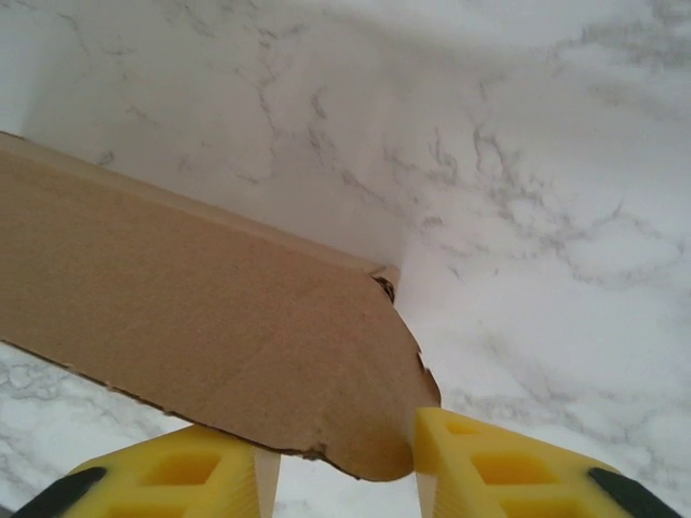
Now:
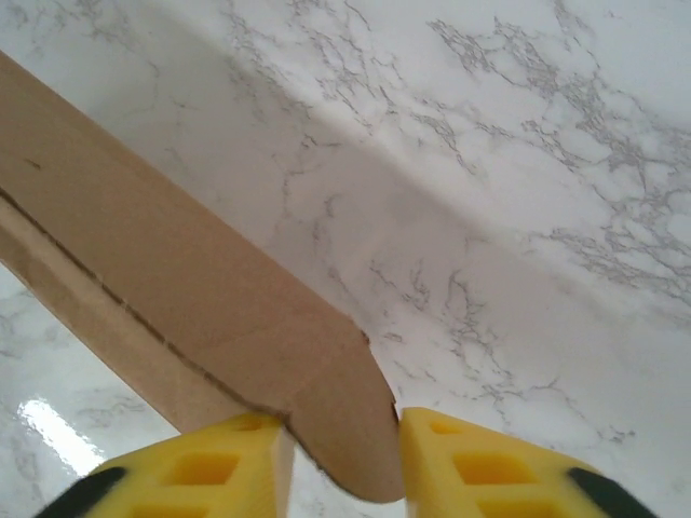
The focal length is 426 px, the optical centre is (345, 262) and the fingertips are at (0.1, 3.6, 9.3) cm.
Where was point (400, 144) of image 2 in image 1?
[371, 0]
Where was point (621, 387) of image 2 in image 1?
out of view
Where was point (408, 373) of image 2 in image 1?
[459, 253]
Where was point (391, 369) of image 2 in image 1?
[439, 256]
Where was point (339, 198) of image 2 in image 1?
[324, 91]
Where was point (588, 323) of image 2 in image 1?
[648, 130]
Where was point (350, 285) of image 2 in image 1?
[369, 184]
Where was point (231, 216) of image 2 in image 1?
[223, 157]
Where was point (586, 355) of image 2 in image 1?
[651, 167]
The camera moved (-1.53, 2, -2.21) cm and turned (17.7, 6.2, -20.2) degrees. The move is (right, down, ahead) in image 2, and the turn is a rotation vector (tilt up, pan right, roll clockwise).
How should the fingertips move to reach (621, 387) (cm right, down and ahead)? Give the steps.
Same point in image 1: out of view, so can't triangulate
Depth ≈ 26.9 cm
Right of the camera ≈ 17.6 cm
Down from the camera ≈ 8.0 cm
From the fingertips = (right, down, depth) - fingertips = (17.6, 8.0, 26.9) - (0.1, 3.6, 9.3) = (17.5, 4.4, 17.6) cm
Between the fingers? no
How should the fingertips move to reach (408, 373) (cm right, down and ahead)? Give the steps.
Same point in image 1: (459, 253)
Lens distortion: small
Without the rotation = (459, 253) rotated by (-17.7, -6.2, 20.2) degrees = (389, 418)
Shift in y = 418 - 373 = 45 px
Pixels from centre = 418 - 262 = 156 px
Depth = (focal length · move down - pixels from centre · move ahead) / shift = (426 · 2 - 156 · (-2.21)) / 45 = (852 - (-344.76)) / 45 = 1196.76 / 45 = 26.6 cm
Right of the camera = (x - centre x) · depth / focal length = (408 - 345) · 26.6 / 426 = 3.9 cm
Down from the camera = (y - centre y) · depth / focal length = (373 - 262) · 26.6 / 426 = 6.9 cm
From the fingertips = (right, down, depth) - fingertips = (3.9, 6.9, 26.6) - (0.1, 3.6, 9.3) = (3.8, 3.3, 17.3) cm
Between the fingers? no
